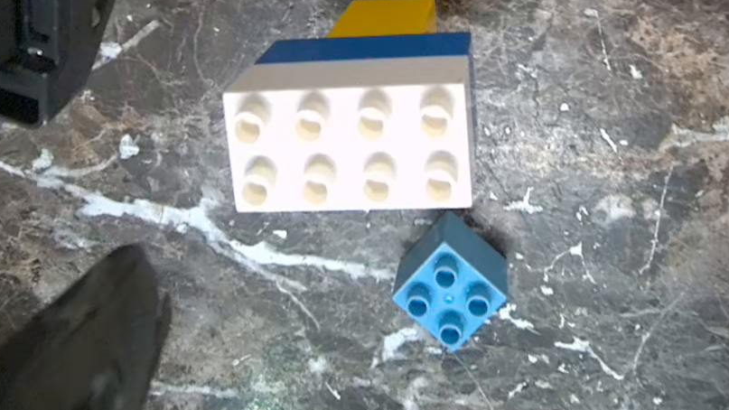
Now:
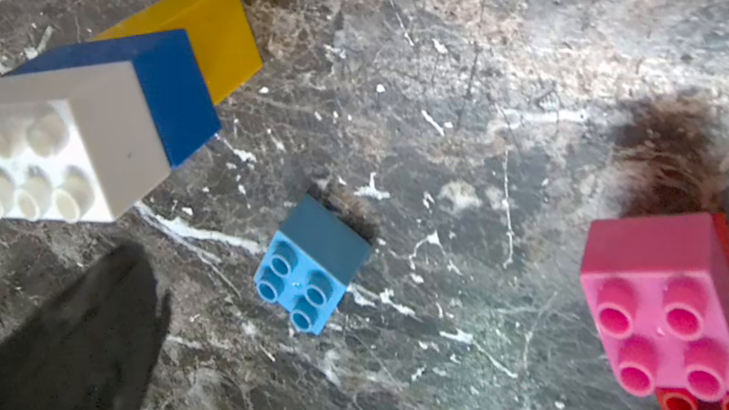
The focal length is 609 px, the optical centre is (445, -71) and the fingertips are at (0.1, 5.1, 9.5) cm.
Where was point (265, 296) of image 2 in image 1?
[408, 314]
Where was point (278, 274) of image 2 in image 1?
[436, 288]
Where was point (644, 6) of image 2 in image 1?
out of view
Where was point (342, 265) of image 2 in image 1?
[493, 277]
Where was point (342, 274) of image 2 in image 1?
[499, 284]
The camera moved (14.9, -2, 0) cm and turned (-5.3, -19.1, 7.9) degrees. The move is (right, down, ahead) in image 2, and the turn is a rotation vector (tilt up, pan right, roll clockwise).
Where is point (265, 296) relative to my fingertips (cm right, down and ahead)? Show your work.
Same point in image 1: (408, 314)
Lens distortion: small
With the camera's turn undone = (408, 314) rotated by (5.3, 19.1, -7.9) degrees = (662, 243)
Shift in x = 662 − 265 = 397 px
Pixels from centre = 662 − 445 = 217 px
Depth = (focal length × move right − pixels from centre × move ahead) ÷ shift = (609 × 14.9 − 217 × 0) ÷ 397 = (9074.1 − 0) ÷ 397 = 9074.1 ÷ 397 = 22.9 cm
Right of the camera ≈ -6.8 cm
Down from the camera ≈ 13.0 cm
Offset = (right, down, depth) − fingertips = (-6.8, 13.0, 22.9) − (0.1, 5.1, 9.5) = (-6.9, 7.9, 13.4) cm
Between the fingers? no
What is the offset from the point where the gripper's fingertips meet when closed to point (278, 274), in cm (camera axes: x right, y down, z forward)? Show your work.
Same point in image 1: (436, 288)
Lens distortion: small
With the camera's turn undone = (436, 288) rotated by (5.3, 19.1, -7.9) degrees = (688, 219)
Shift in x = 688 − 278 = 410 px
Pixels from centre = 688 − 445 = 243 px
Depth = (focal length × move right − pixels from centre × move ahead) ÷ shift = (609 × 14.9 − 243 × 0) ÷ 410 = (9074.1 − 0) ÷ 410 = 9074.1 ÷ 410 = 22.1 cm
Right of the camera ≈ -6.1 cm
Down from the camera ≈ 11.7 cm
Offset = (right, down, depth) − fingertips = (-6.1, 11.7, 22.1) − (0.1, 5.1, 9.5) = (-6.2, 6.6, 12.6) cm
Between the fingers? no
